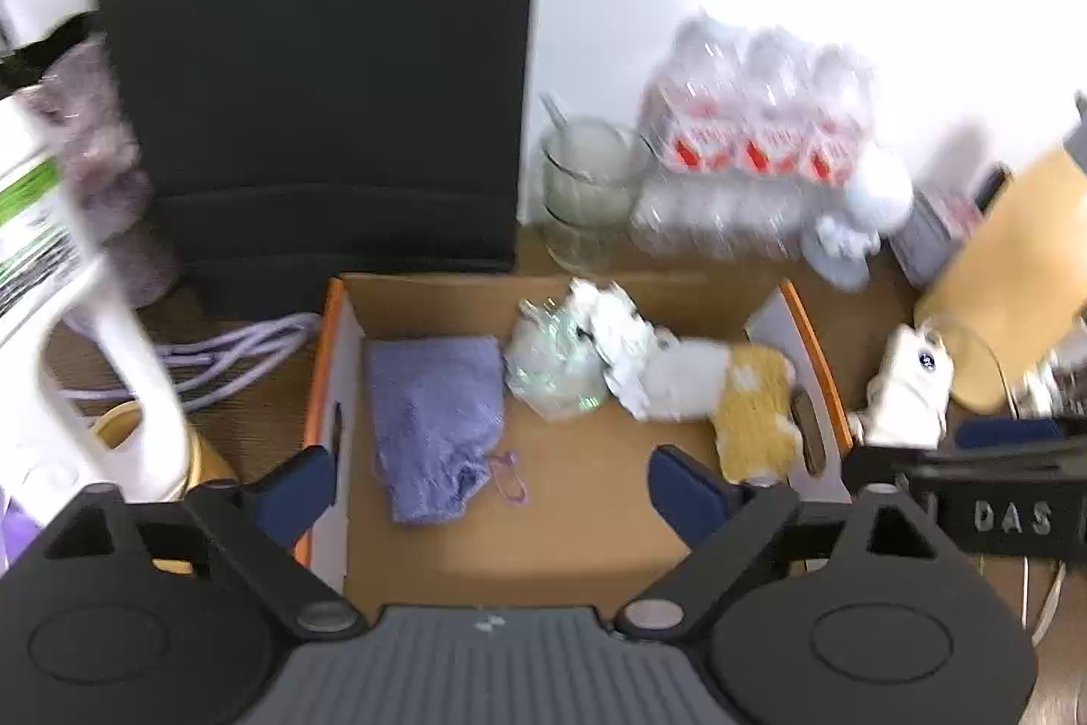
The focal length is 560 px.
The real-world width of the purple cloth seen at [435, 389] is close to 3.4 inches.
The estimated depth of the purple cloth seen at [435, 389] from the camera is 14.9 inches.
